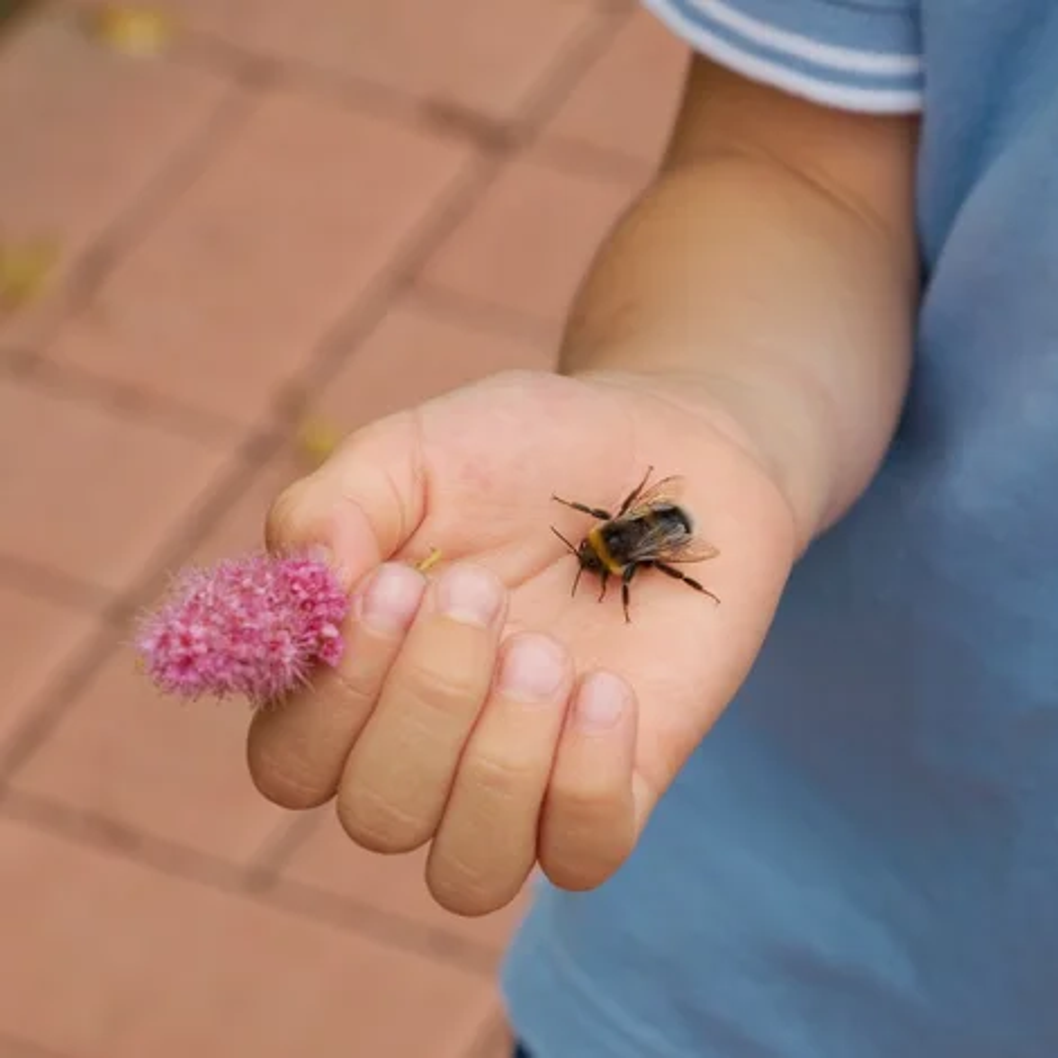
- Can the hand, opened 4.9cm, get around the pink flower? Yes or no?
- yes
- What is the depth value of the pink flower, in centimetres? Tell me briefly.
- About 41.2cm.
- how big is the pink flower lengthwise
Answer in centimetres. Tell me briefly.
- 2.9cm end to end.
